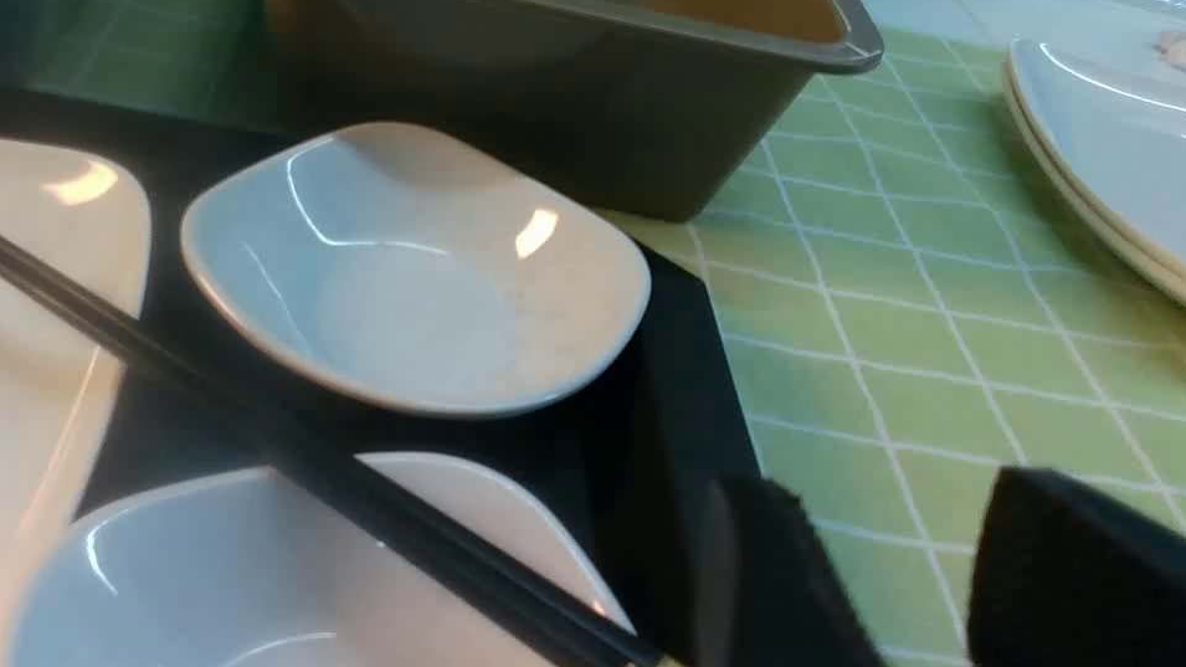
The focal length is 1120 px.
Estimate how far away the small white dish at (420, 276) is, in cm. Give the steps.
Actual size ≈ 12.6 cm
Opposite edges: (224, 180), (602, 369)
Size in the image = √((602 - 224)² + (369 - 180)²) = 423 px
Distance = focal length · actual size / size in the image = 1120 · 12.6 / 423 = 33.4 cm
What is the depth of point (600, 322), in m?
0.323
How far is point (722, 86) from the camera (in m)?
0.373
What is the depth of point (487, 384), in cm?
32.1
